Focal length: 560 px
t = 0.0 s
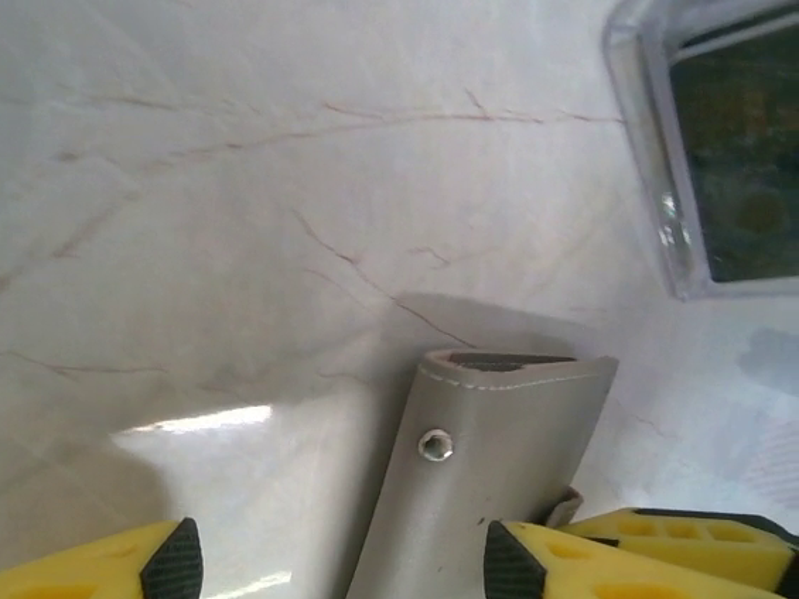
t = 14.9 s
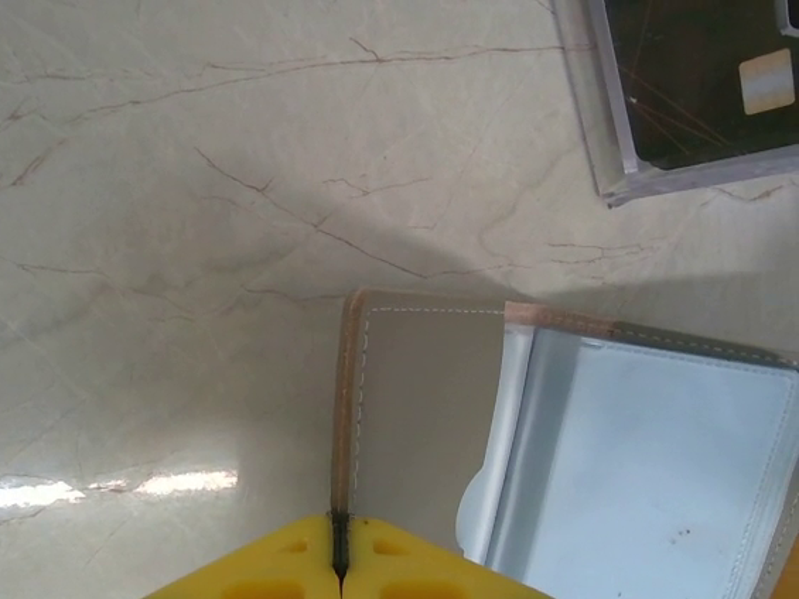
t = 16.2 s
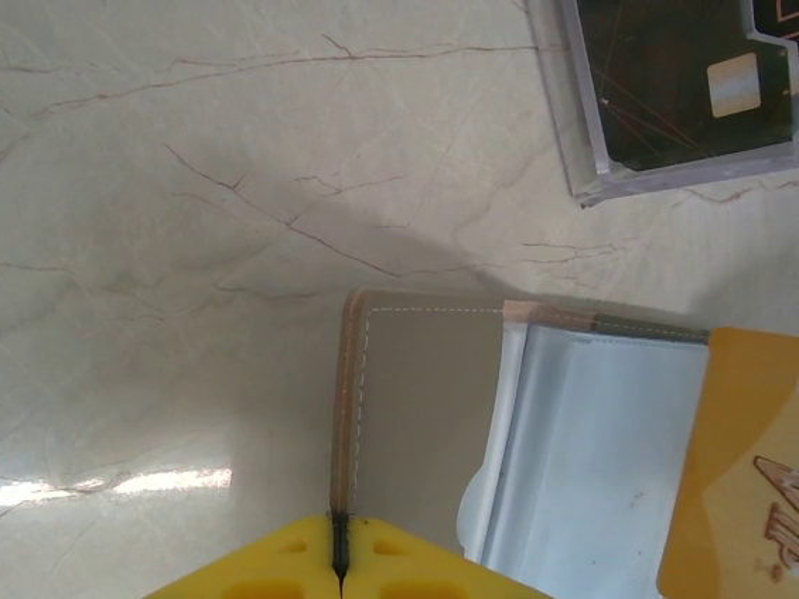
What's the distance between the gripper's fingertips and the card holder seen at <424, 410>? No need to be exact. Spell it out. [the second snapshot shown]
five centimetres

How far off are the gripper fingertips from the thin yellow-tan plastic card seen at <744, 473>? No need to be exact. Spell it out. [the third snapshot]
twelve centimetres

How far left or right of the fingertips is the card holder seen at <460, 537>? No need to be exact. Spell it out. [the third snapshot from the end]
three centimetres right

